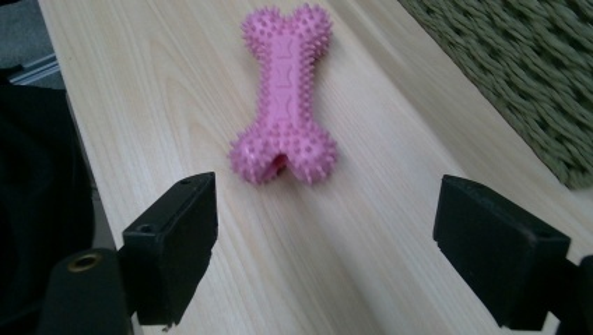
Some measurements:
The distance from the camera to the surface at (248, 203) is 17.5 cm.
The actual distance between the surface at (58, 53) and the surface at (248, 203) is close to 19.5 cm.
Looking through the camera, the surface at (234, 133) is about 19.2 cm away.
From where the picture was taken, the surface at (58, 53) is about 22.9 cm away.
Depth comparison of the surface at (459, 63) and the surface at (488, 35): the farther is the surface at (459, 63).
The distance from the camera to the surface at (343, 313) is 15.1 cm.
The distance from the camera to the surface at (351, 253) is 16.1 cm.
